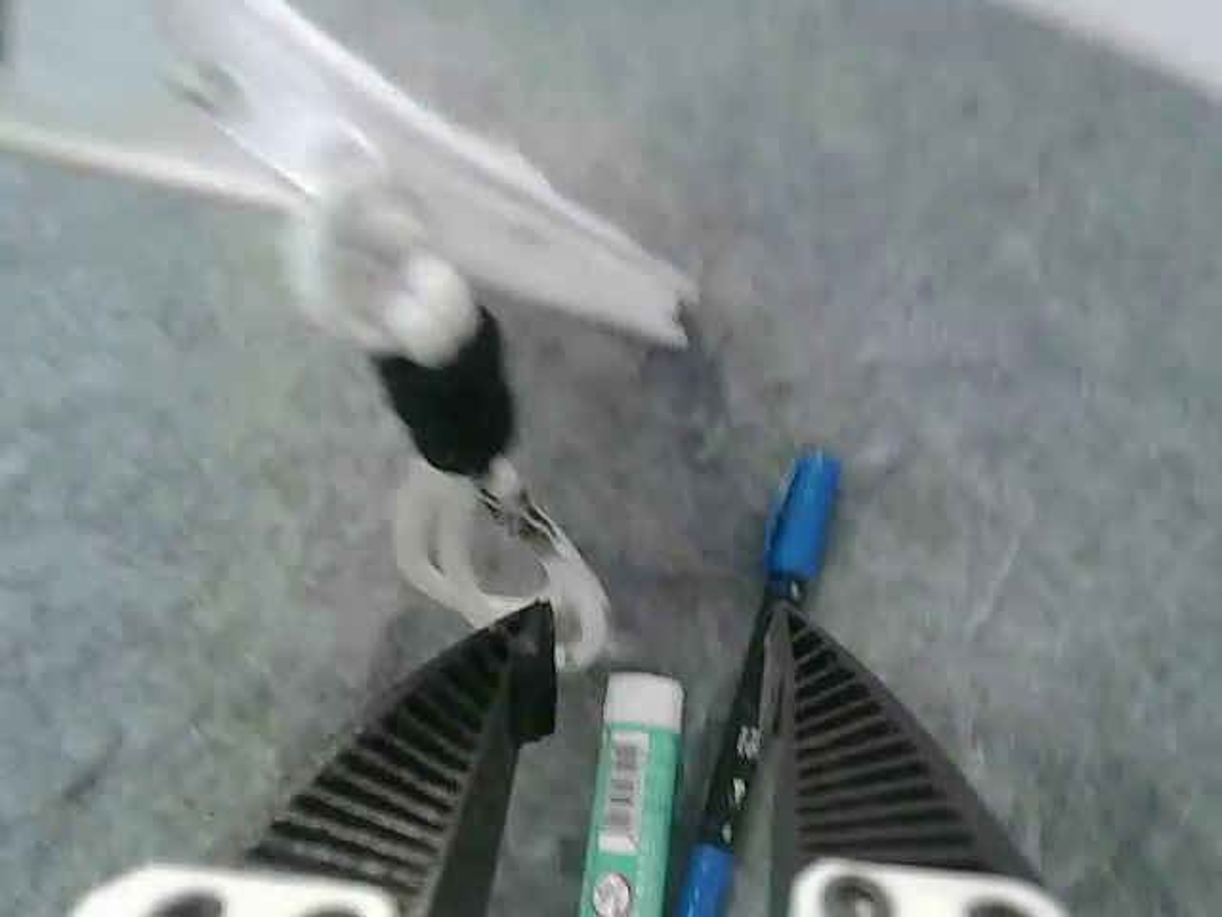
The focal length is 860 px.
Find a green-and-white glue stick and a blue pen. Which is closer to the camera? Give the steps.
Green-and-white glue stick: at (640, 784), depth ≈ 20.8 cm
Blue pen: at (802, 520), depth ≈ 24.4 cm
Depths: 20.8 < 24.4
Closer to the camera: green-and-white glue stick
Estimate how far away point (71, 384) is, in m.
0.29
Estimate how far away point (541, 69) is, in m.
0.36
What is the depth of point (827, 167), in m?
0.33
